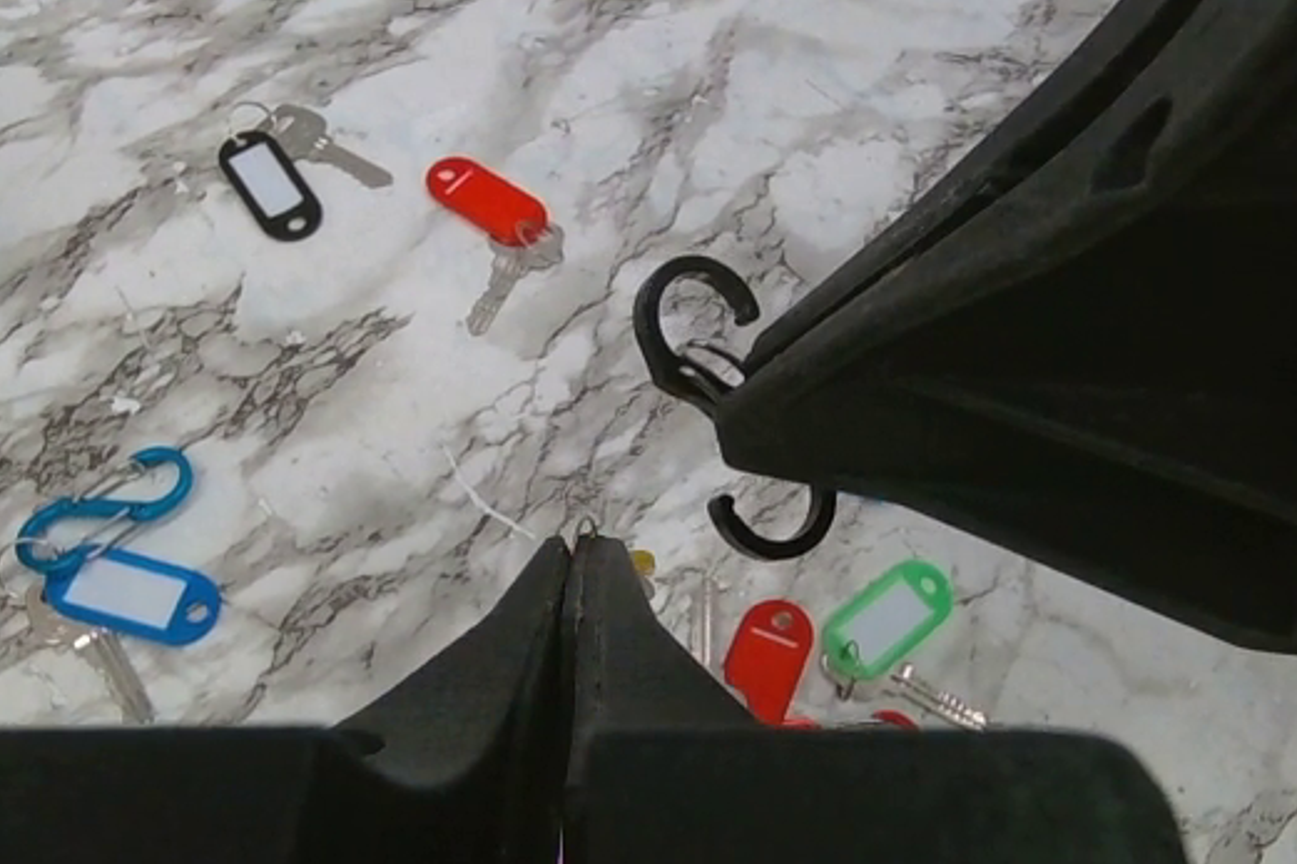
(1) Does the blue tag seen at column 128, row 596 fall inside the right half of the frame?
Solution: no
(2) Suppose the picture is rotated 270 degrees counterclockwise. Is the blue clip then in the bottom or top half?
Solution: top
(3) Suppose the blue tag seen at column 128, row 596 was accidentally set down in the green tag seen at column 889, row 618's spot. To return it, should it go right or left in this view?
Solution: left
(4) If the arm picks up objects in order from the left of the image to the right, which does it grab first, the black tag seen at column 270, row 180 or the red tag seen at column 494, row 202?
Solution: the black tag
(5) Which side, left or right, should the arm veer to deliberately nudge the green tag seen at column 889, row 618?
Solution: right
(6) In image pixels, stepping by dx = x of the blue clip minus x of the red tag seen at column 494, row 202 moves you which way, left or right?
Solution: left
